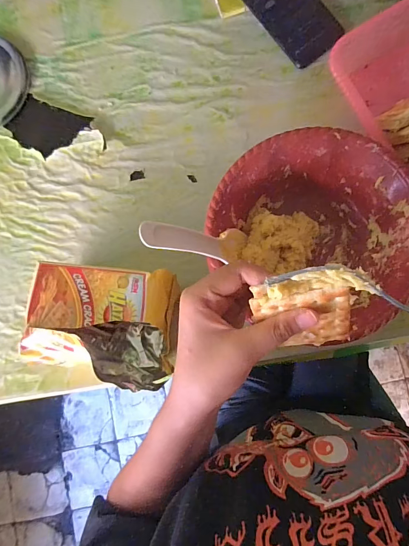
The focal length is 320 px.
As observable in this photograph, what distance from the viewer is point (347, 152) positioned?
1.072 feet

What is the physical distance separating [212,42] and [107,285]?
13.54 inches

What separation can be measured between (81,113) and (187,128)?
141 mm

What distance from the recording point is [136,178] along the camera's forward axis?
1.422 feet

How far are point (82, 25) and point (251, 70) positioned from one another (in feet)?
0.78

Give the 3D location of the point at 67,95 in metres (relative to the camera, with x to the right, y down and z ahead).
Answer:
(-0.170, -0.228, 0.475)

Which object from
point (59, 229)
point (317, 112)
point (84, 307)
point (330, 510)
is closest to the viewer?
point (330, 510)

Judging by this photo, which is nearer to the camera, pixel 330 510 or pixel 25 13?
pixel 330 510

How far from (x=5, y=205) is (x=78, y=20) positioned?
266mm

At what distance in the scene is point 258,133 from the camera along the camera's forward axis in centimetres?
41.3

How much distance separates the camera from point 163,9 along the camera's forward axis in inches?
18.45

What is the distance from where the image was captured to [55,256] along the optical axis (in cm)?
43.6

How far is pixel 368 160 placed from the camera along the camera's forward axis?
31.9cm

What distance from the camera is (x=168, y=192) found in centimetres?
42.0

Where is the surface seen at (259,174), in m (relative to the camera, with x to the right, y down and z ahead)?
(0.065, -0.102, 0.348)

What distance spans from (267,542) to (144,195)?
0.38m

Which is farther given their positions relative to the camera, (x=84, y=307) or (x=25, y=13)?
(x=25, y=13)

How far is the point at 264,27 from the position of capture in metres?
0.43

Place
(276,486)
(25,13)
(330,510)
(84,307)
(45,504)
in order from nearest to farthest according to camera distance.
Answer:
(330,510), (276,486), (84,307), (25,13), (45,504)

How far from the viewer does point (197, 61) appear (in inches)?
17.55

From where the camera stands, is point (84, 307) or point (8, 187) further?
point (8, 187)

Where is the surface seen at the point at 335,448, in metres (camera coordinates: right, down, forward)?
(0.113, 0.150, 0.242)

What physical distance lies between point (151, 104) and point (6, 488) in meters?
1.42
